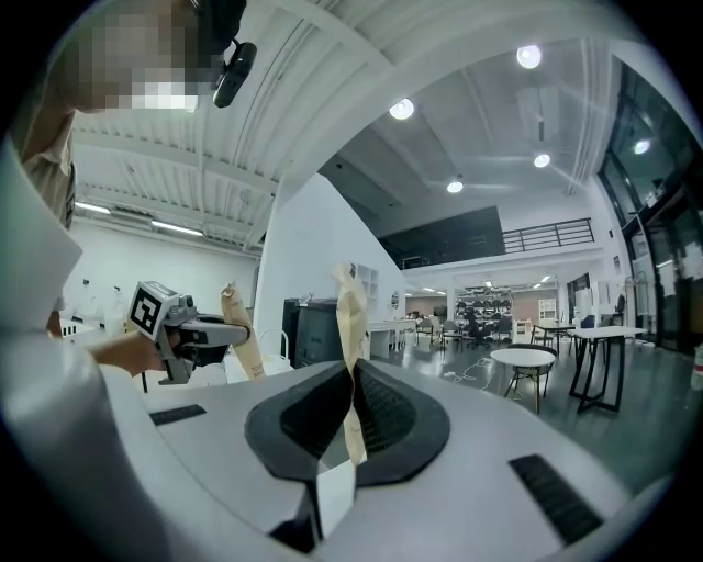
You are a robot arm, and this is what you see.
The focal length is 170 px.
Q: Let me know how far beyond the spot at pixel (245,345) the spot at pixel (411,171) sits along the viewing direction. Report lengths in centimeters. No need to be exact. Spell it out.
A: five hundred sixty centimetres
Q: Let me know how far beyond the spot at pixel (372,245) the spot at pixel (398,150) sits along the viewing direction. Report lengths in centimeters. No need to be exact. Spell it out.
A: eighty-five centimetres
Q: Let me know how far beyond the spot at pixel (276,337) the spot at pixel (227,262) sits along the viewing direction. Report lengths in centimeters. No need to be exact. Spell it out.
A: two hundred forty-four centimetres
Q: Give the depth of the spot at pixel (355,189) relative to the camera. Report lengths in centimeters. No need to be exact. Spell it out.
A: six hundred sixty-seven centimetres
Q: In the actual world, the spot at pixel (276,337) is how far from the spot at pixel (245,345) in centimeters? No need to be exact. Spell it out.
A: one hundred forty-six centimetres
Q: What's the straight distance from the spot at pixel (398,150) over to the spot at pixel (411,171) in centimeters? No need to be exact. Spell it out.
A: one hundred fourteen centimetres
